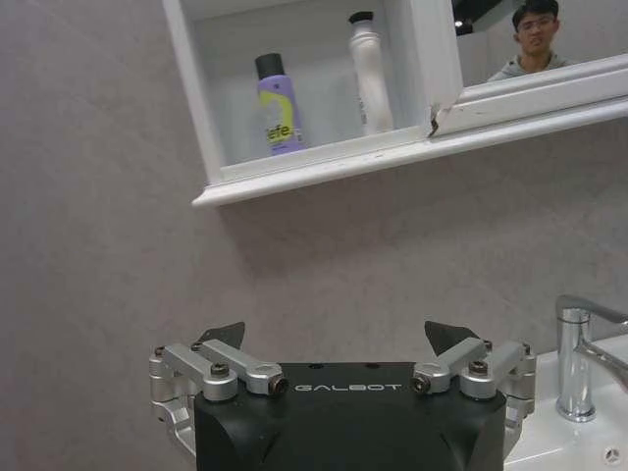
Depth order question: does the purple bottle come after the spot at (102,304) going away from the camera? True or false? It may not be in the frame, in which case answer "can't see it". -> false
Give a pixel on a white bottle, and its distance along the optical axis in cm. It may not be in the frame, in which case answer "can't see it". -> (368,74), 47.8 centimeters
